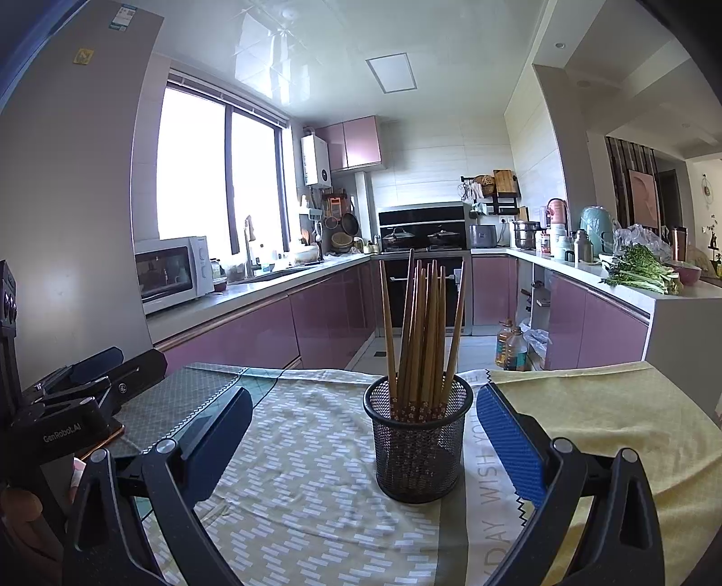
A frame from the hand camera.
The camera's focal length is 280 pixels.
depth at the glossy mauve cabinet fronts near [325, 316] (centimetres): 164.6
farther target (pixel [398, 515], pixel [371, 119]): pixel [371, 119]
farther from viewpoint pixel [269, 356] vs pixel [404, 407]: pixel [269, 356]
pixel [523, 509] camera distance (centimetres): 16.2
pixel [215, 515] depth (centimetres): 18.3
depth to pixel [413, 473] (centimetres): 19.4
